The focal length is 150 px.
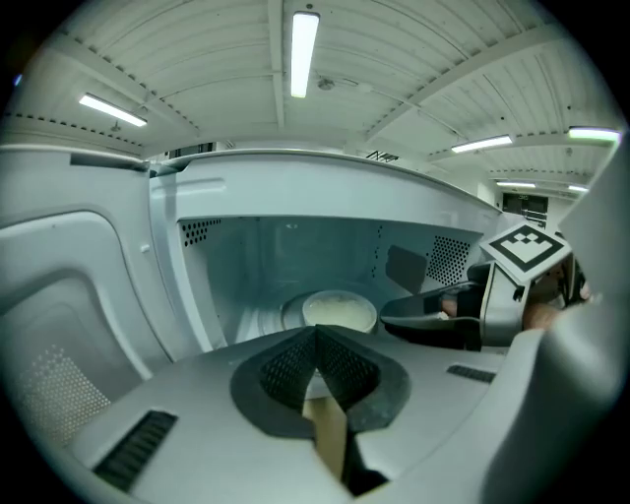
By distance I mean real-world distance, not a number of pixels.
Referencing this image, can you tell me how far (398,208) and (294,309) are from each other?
0.817 feet

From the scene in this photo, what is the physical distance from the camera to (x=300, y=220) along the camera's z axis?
0.351 m

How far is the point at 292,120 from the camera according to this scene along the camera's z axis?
8.171 ft

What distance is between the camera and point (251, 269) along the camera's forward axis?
30.7 centimetres

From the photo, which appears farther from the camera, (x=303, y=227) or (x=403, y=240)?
(x=303, y=227)

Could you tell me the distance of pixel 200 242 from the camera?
0.097m

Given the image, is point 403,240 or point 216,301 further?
point 403,240

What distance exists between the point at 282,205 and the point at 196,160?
5.6 cm

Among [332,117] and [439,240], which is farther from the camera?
[332,117]

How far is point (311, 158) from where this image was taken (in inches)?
2.82

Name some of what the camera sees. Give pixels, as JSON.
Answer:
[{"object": "bowl", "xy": [340, 312]}]

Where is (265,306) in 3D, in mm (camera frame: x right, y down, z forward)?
(-94, 104, 270)

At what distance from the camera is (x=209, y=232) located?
0.112 m

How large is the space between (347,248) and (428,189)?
11.87 inches

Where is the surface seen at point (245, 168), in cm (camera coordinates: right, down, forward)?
(-3.6, -4.5, 6.8)

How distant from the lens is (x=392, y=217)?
8.9 cm

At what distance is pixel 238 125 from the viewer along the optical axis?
8.003 ft

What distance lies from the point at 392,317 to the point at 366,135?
4098 millimetres
